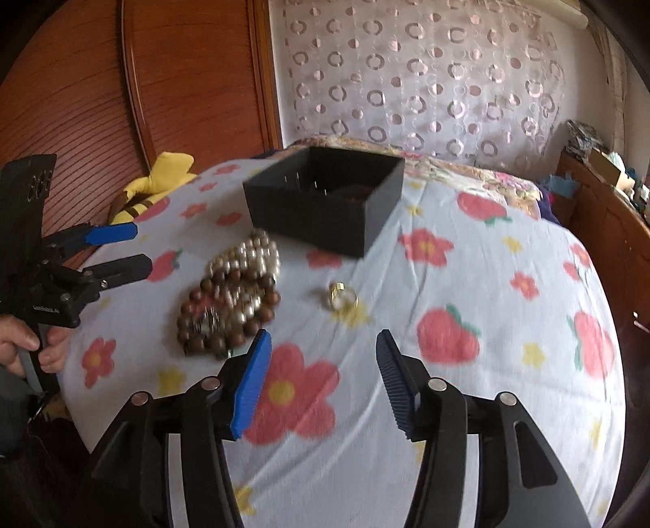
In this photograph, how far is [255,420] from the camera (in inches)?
4.96

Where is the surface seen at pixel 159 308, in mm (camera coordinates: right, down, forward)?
(-148, 32, 190)

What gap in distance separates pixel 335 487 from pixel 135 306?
9.03 inches

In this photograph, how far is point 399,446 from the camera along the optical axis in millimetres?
110

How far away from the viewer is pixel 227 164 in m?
0.454

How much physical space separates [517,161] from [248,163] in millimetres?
2050

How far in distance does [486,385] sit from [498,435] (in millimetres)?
98

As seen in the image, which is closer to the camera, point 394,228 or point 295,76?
point 394,228

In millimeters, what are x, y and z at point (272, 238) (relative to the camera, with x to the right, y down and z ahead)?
(-52, -36, 250)

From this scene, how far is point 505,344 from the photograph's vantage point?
145 mm

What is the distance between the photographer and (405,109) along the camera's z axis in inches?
62.01

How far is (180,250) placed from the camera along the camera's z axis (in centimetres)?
25.0

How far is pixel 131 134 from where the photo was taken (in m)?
0.575

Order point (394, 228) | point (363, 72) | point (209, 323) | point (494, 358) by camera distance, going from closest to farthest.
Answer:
point (494, 358), point (209, 323), point (394, 228), point (363, 72)

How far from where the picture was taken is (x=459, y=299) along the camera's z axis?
0.588 ft

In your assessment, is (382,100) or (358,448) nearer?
(358,448)

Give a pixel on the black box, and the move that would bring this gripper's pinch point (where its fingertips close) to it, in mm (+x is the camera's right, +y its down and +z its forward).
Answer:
[325, 203], offset (0, -92, 64)

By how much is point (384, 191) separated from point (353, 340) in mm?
130
